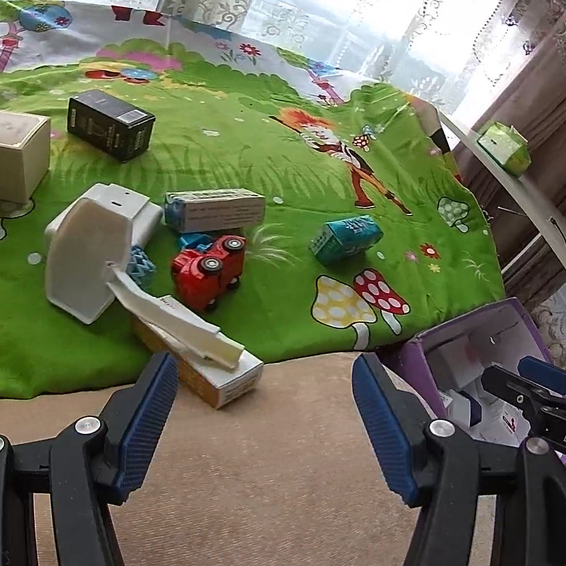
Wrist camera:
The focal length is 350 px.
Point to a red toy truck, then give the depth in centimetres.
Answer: (209, 269), 20.7 centimetres
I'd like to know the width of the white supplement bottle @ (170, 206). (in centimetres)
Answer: not in frame
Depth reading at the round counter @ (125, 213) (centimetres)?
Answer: round counter not visible
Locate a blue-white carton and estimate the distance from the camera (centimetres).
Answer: (215, 208), 25.1 centimetres
